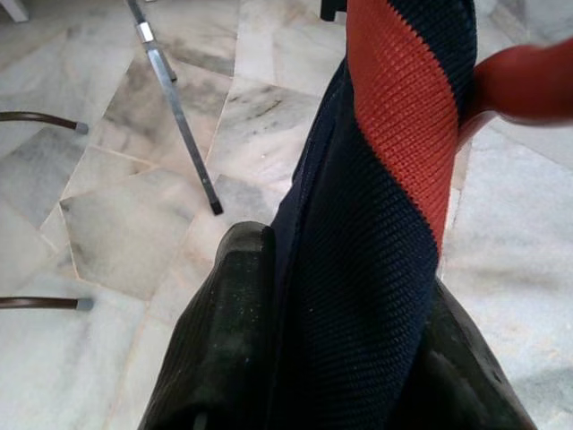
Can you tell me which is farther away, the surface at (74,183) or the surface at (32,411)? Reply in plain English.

Farther: the surface at (74,183)

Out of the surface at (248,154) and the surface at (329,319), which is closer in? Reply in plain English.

The nearer one is the surface at (329,319).

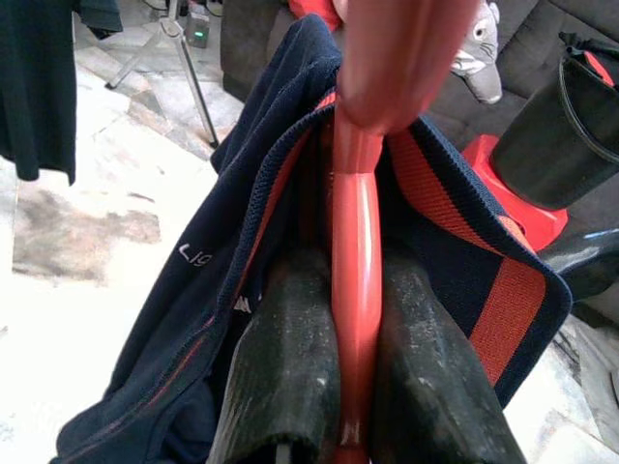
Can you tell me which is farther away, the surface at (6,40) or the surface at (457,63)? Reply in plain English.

Farther: the surface at (457,63)

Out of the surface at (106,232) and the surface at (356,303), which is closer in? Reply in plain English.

The nearer one is the surface at (356,303).

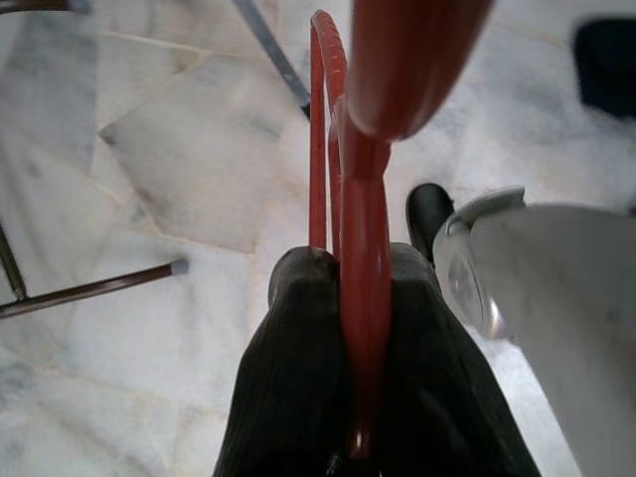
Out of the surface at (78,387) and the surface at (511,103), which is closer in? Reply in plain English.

The nearer one is the surface at (511,103).

